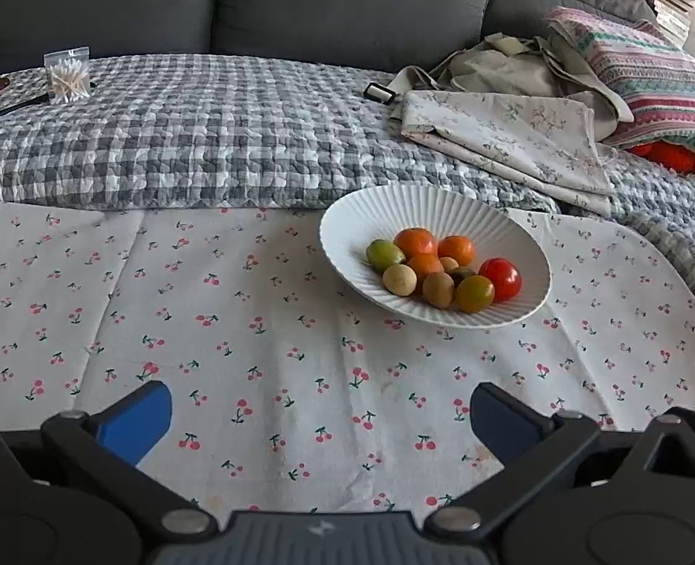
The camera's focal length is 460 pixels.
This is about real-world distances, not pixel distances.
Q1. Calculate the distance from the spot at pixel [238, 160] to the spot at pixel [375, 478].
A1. 13.8 inches

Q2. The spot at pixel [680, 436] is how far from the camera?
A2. 3.0 inches

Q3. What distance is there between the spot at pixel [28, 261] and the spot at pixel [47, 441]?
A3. 15.2 inches

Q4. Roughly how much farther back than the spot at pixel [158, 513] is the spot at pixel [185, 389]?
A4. 9.4 inches

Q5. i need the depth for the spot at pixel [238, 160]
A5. 18.6 inches

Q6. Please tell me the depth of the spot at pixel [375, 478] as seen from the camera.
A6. 10.4 inches

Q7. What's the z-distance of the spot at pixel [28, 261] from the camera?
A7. 14.5 inches

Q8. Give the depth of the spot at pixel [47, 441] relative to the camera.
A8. 3.0 inches

